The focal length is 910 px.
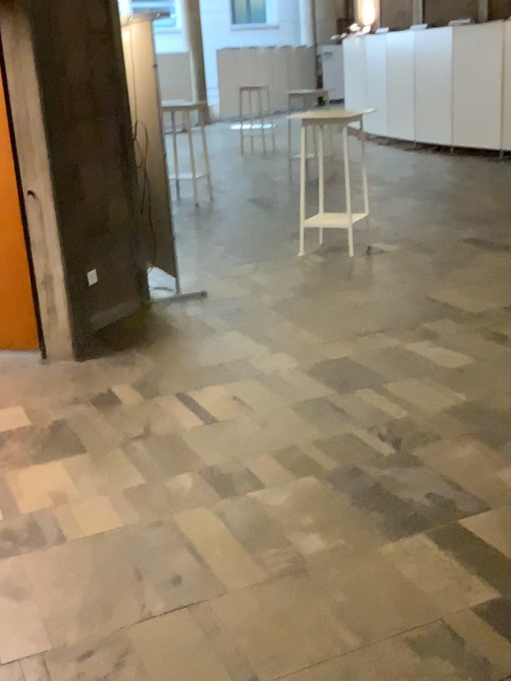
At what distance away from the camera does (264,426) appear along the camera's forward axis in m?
4.21

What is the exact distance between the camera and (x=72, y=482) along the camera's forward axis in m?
3.79

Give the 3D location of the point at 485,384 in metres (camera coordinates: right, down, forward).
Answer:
(1.15, 0.22, 4.50)

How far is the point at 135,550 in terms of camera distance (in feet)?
10.6

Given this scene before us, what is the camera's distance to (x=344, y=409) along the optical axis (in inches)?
170

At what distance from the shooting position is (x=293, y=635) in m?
2.70

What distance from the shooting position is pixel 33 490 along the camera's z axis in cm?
374

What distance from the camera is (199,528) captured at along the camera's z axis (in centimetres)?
335

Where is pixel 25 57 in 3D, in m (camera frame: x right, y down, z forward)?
(-1.21, -1.49, 4.78)

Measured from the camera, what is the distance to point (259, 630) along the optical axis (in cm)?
273

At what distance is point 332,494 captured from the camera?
3.53 m
